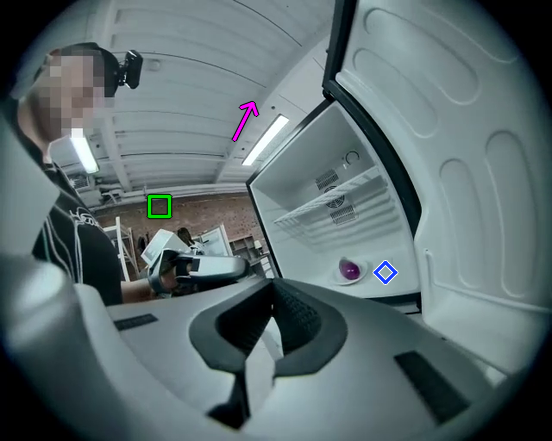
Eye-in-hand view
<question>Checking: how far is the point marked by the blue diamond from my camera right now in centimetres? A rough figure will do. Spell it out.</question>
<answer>Twenty-six centimetres.</answer>
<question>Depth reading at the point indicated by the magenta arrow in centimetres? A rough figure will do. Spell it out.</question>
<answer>One hundred fifty-seven centimetres.</answer>
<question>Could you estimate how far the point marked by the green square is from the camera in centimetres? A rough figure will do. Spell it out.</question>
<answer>Two hundred twenty centimetres.</answer>
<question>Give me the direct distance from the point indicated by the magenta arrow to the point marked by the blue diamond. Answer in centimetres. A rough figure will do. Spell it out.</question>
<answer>Two hundred thirty-four centimetres.</answer>
